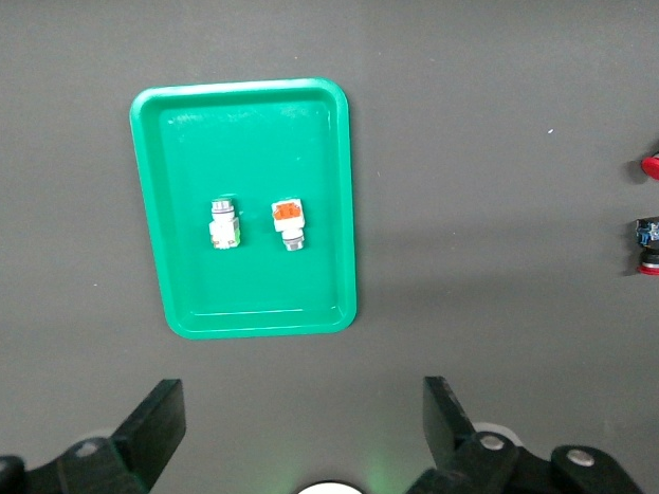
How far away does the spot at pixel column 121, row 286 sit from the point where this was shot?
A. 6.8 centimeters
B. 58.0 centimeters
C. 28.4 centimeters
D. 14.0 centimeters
B. 58.0 centimeters
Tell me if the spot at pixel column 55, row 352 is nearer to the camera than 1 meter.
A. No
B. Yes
B. Yes
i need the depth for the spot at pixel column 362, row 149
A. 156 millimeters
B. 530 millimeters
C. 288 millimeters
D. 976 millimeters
B. 530 millimeters
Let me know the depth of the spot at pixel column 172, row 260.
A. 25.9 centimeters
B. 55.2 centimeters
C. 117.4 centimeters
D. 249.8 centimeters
B. 55.2 centimeters
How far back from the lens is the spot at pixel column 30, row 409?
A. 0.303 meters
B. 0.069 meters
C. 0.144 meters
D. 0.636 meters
D. 0.636 meters
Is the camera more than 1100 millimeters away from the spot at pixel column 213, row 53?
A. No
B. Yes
A. No
